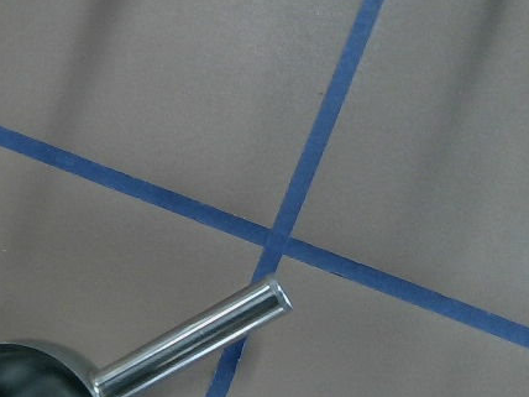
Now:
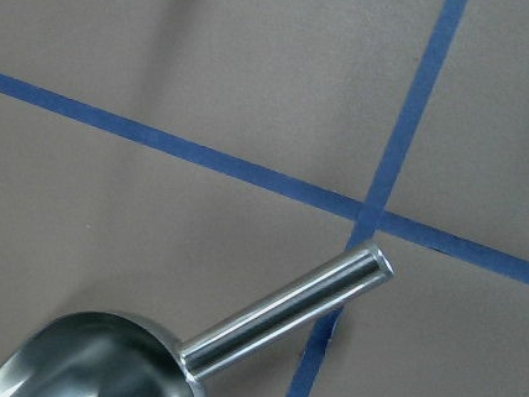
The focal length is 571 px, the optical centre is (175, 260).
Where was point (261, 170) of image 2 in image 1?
[175, 196]
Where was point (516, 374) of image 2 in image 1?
[405, 387]
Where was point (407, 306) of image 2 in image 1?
[310, 326]
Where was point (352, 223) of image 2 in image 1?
[261, 248]
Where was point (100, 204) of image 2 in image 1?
[17, 228]
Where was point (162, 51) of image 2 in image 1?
[78, 75]
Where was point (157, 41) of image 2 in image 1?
[72, 65]
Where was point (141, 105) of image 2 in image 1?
[57, 129]
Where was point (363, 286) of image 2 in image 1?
[265, 318]
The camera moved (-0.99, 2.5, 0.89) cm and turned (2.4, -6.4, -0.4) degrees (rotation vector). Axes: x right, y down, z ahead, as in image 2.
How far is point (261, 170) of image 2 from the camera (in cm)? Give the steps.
Match in image 1: (175, 196)
Lens distortion: small
With the camera's turn undone = (175, 196) rotated by (-2.4, 6.4, 0.4) degrees = (239, 220)
Disparity in y = 220 - 170 = 50 px
Pixels from centre = 220 - 260 = -40 px
Depth = (focal length × move down - pixels from centre × move ahead) / disparity = (571 × 2.5 - (-40) × 0.89) / 50 = (1427.5 - (-35.6)) / 50 = 1463.1 / 50 = 29.3 cm
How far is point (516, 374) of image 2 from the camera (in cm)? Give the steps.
Match in image 1: (405, 387)
Lens distortion: small
With the camera's turn undone = (405, 387) rotated by (-2.4, 6.4, 0.4) degrees = (485, 422)
Disparity in y = 422 - 374 = 48 px
Pixels from centre = 422 - 260 = 162 px
Depth = (focal length × move down - pixels from centre × move ahead) / disparity = (571 × 2.5 - 162 × 0.89) / 48 = (1427.5 - 144.18) / 48 = 1283.32 / 48 = 26.7 cm
